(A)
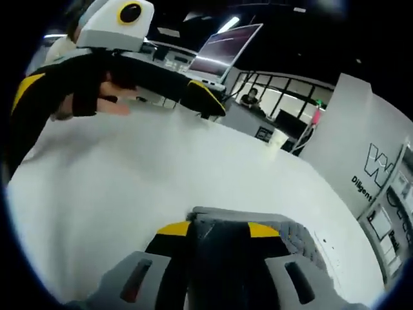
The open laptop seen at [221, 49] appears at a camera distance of thirty-four centimetres.
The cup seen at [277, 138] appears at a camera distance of fifty-two centimetres.
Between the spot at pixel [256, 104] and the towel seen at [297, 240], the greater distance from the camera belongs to the spot at pixel [256, 104].
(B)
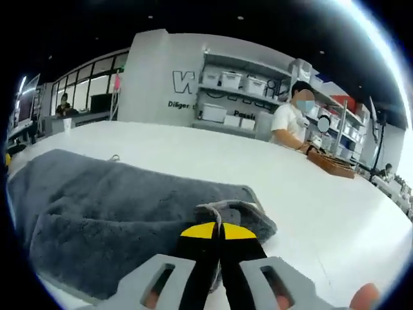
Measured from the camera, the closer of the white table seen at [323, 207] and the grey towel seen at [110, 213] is the grey towel.
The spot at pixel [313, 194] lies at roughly thirty-one centimetres from the camera.
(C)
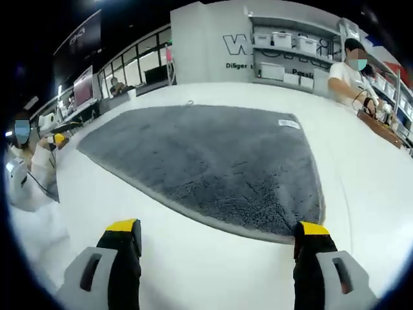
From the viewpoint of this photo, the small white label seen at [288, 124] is twenty-seven centimetres away.
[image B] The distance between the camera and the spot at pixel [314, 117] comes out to one hundred ninety-eight centimetres.
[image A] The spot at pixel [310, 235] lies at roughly thirteen centimetres from the camera.
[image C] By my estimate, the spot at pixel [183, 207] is thirteen centimetres from the camera.
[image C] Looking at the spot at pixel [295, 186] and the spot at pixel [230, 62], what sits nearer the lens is the spot at pixel [295, 186].
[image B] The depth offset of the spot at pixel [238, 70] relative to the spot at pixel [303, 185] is one hundred eighty-one centimetres.
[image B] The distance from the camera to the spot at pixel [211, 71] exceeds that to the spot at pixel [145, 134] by one hundred fifty-six centimetres.
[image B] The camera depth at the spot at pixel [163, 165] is thirty-three centimetres.
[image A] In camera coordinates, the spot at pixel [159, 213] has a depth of twelve centimetres.
